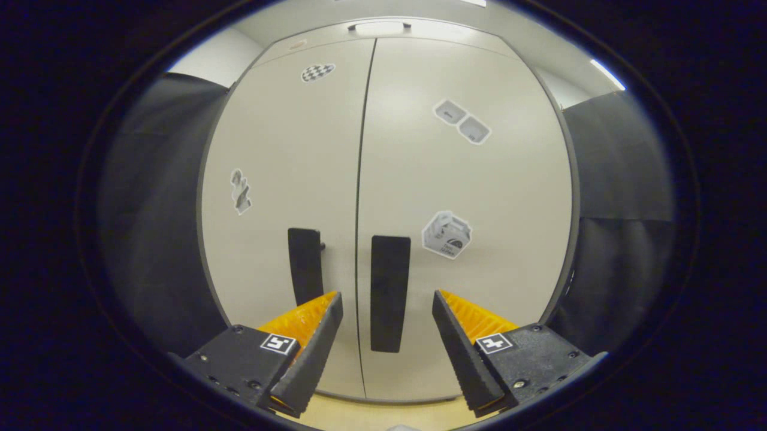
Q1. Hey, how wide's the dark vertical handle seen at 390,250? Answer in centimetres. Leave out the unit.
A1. 3.0

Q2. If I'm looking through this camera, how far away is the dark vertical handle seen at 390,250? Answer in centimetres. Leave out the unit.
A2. 14.7

